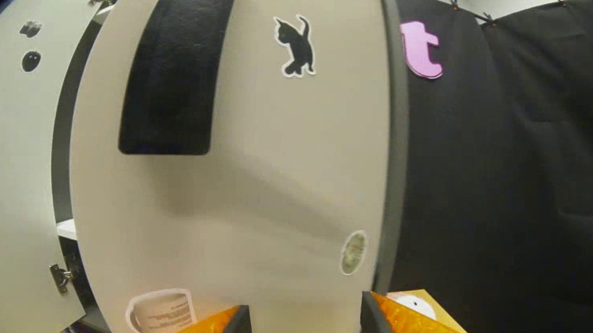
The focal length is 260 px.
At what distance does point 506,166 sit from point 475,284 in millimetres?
515

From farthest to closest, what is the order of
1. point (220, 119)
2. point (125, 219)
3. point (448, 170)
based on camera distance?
point (448, 170), point (220, 119), point (125, 219)

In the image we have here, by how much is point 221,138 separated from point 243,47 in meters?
0.063

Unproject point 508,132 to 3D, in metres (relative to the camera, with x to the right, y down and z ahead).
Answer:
(0.762, -0.169, 0.675)

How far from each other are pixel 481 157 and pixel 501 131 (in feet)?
0.519

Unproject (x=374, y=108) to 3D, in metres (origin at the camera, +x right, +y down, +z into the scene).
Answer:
(0.073, -0.064, 0.229)

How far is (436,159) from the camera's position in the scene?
0.688 metres

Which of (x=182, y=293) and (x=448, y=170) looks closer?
(x=182, y=293)

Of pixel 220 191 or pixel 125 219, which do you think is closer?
pixel 125 219

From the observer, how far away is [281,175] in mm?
156

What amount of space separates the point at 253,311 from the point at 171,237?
0.085 metres

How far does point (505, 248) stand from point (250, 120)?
100.3 centimetres

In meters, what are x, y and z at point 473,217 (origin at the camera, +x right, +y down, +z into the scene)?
(0.595, 0.174, 0.689)

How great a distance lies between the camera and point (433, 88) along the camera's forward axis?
2.233ft

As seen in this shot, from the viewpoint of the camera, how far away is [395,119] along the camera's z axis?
251 millimetres

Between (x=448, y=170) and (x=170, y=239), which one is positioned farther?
(x=448, y=170)

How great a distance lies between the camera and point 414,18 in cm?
67.3

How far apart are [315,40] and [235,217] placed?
0.502ft

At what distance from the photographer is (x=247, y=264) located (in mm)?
138

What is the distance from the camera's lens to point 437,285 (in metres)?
0.706

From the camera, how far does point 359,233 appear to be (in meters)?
0.224

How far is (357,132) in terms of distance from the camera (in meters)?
0.211

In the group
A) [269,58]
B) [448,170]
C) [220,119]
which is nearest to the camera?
[220,119]
